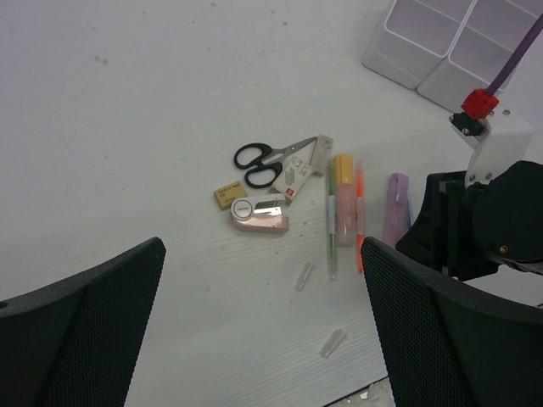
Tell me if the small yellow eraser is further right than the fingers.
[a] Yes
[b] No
[b]
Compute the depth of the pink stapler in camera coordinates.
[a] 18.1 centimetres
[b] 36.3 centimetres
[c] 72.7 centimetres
[b]
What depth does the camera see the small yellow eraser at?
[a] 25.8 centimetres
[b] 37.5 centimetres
[b]
